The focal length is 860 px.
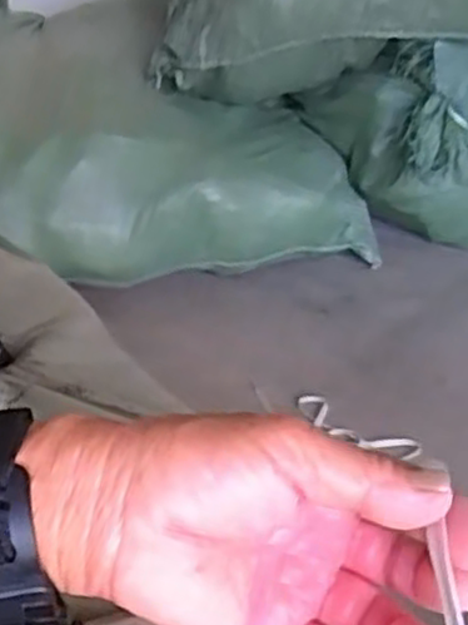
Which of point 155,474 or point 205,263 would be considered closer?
point 155,474

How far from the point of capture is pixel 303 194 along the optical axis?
136.7 cm

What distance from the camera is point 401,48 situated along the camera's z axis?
137.8 centimetres

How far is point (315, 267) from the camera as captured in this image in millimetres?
1454

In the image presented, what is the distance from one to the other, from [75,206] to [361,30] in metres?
0.516

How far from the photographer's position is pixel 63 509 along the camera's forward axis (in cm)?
26.3

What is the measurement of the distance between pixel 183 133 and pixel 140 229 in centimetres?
20.8

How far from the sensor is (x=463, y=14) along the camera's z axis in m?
1.315

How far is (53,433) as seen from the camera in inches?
10.62

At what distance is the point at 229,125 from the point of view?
1.467 m

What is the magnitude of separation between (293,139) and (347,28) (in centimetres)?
19.8

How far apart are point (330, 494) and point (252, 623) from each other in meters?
0.053

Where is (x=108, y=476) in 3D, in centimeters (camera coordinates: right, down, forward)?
(-3.9, 5.1, 26.4)

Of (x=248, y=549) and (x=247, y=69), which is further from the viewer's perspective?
(x=247, y=69)

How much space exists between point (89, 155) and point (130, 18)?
1.794ft

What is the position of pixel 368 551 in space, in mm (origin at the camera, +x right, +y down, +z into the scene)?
(47, 84, 300)

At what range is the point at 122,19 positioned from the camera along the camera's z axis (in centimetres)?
177.1

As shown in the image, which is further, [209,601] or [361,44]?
[361,44]

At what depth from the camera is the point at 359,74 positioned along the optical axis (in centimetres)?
146.9

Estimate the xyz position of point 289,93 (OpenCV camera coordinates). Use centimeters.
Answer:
(9.4, -37.4, 150.2)

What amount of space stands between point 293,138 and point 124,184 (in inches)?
12.11
